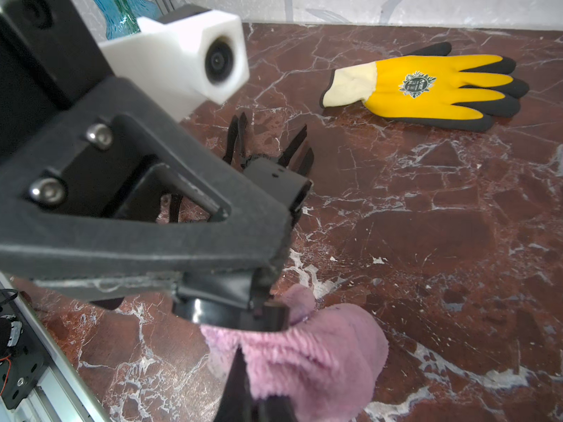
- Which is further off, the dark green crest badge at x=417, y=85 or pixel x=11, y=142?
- the dark green crest badge at x=417, y=85
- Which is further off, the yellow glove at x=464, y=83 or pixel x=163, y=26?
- the yellow glove at x=464, y=83
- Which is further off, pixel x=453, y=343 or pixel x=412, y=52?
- pixel x=412, y=52
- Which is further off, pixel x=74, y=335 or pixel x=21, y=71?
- pixel x=74, y=335
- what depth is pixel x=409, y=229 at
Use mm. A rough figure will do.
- approx. 303 mm
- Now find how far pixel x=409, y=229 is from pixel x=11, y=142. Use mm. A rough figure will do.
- approx. 335 mm
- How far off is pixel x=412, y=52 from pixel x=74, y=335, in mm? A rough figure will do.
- approx. 651 mm
